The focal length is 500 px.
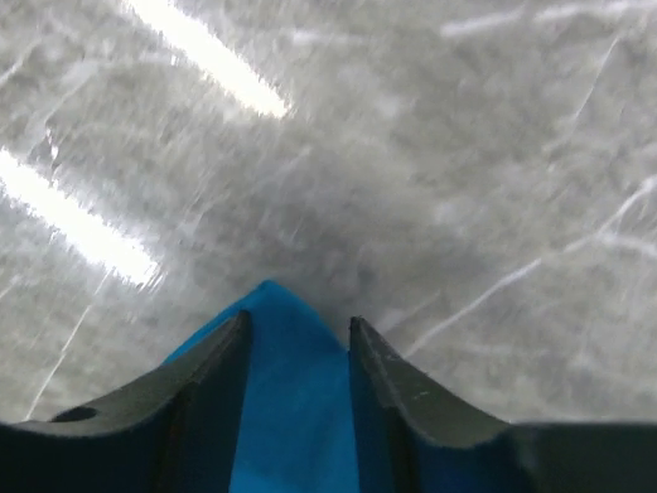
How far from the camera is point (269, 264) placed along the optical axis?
150 millimetres

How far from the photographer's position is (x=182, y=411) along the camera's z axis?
0.253 feet

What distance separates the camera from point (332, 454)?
0.16 metres

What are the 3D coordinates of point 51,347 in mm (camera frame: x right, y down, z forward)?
(-83, 30, 144)

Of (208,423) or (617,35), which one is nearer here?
(208,423)

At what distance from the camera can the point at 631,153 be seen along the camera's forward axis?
0.16 m

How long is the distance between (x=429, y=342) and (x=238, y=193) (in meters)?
0.08

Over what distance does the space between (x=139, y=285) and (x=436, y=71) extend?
0.355 ft

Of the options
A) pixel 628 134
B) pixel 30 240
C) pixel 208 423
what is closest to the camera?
pixel 208 423

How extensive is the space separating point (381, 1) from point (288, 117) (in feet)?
0.14

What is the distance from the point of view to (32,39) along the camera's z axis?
0.13 m

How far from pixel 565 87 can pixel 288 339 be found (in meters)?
0.12

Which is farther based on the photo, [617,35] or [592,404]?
[592,404]

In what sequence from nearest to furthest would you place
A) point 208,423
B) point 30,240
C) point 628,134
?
point 208,423 < point 30,240 < point 628,134

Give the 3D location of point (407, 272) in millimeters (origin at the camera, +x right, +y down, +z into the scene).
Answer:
(25, 8, 157)

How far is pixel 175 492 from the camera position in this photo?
0.236 feet

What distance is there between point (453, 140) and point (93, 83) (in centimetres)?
10.4

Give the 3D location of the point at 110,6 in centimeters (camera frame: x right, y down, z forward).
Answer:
(-5.8, -6.3, 13.1)

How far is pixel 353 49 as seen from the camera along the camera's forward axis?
0.14 metres

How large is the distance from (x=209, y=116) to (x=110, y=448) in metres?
0.11

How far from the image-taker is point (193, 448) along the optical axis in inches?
3.23

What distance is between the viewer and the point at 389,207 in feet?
0.50

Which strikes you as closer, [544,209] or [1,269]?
[1,269]
